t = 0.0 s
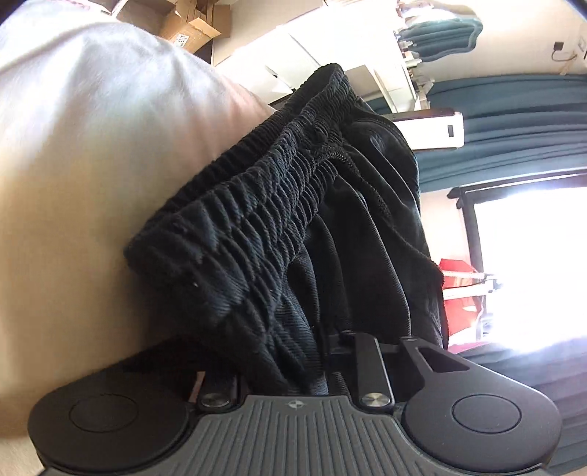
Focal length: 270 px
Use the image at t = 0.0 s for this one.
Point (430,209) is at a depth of 1.62 m.
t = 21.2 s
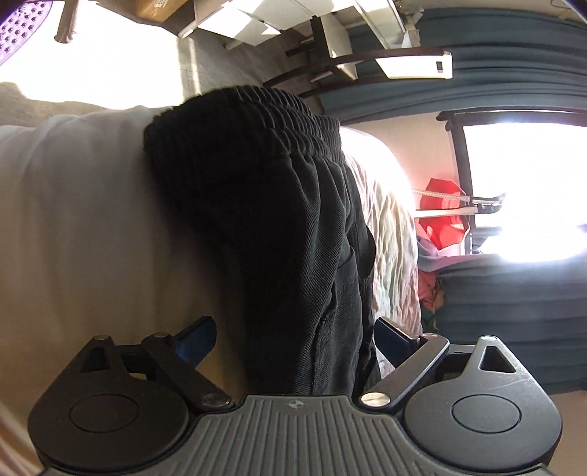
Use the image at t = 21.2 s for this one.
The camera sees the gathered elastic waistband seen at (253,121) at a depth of 0.13 m.
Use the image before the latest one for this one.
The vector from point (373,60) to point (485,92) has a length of 1.14 m.
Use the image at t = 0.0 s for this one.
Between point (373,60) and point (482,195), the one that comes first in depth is point (373,60).
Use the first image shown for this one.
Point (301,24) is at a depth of 0.69 m.
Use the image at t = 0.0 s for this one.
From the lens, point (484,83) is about 1.31 m away.
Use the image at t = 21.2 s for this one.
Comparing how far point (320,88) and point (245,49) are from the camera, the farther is point (320,88).
